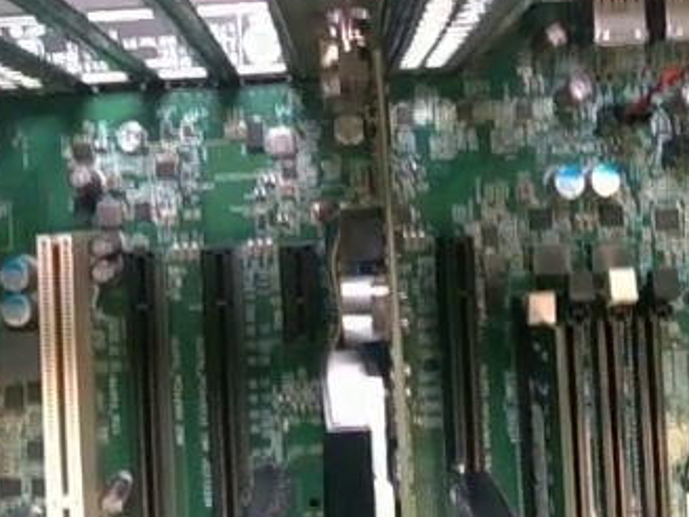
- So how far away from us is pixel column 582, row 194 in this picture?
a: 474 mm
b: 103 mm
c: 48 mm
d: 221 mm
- d
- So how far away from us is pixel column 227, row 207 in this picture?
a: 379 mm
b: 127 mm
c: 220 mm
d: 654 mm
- c
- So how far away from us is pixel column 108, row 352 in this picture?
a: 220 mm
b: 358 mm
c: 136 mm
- a
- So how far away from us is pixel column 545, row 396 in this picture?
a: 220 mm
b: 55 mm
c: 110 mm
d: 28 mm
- a
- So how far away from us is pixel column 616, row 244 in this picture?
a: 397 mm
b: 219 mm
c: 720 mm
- b
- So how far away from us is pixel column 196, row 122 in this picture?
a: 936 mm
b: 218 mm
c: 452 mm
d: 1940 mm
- b
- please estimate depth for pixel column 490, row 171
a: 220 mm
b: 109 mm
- a
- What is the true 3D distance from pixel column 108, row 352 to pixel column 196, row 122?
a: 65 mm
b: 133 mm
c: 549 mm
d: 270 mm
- a
